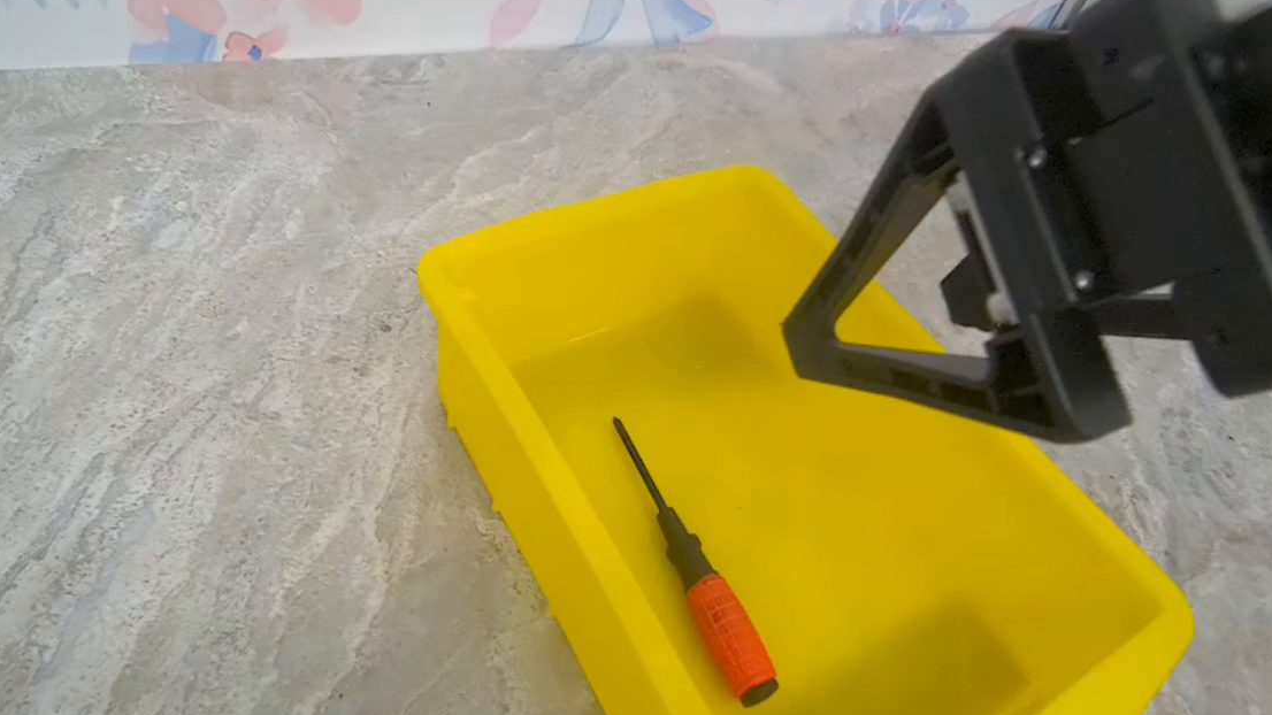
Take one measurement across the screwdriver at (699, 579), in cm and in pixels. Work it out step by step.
Physical span ~ 12.3 cm
Edges: (614, 419), (763, 700)
Span in pixels = sqrt((763 - 614)**2 + (700 - 419)**2) = 318 px
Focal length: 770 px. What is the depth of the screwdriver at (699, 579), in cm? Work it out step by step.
Distance from the camera = focal length * physical span / span in pixels = 770 * 12.3 / 318 = 29.8 cm
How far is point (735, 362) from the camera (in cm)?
38.5
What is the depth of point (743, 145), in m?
0.520
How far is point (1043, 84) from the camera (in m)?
0.138
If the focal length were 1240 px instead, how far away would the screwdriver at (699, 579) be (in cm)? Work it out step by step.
Distance from the camera = focal length * physical span / span in pixels = 1240 * 12.3 / 318 = 48.0 cm
